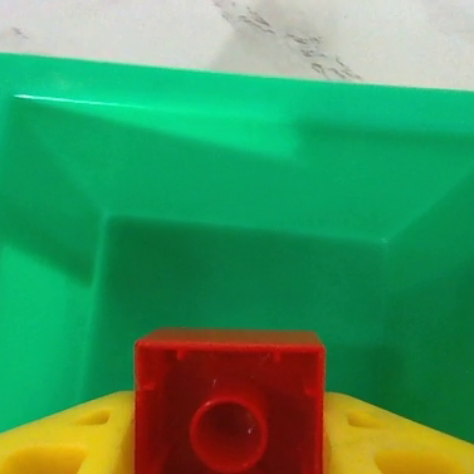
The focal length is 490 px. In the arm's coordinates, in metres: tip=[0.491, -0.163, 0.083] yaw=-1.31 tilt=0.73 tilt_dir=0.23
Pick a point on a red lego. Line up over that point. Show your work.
Red lego: pixel (228, 440)
Spot straight below the gripper: (228, 420)
Error right in the picture: about -0.001 m
Error up in the picture: about -0.002 m
Picture right, in the arm's axes = (cos(yaw), sin(yaw)) = (cos(-1.31), sin(-1.31)) = (0.258, -0.966)
Picture up, in the arm's axes = (-sin(yaw), cos(yaw)) = (0.966, 0.258)
Move = error right * picture right + error up * picture up = -0.001 * (0.258, -0.966) + (-0.002) * (0.966, 0.258) = (-0.002, 0.000) m
New position = tip + move = (0.491, -0.163) + (-0.002, 0.000) = (0.489, -0.163) m
Length of the move = sqrt((-0.002)^2 + 0.000^2) = 0.002 m
Already lined up (within 0.02 m)? 0.002 < 0.02, so yes
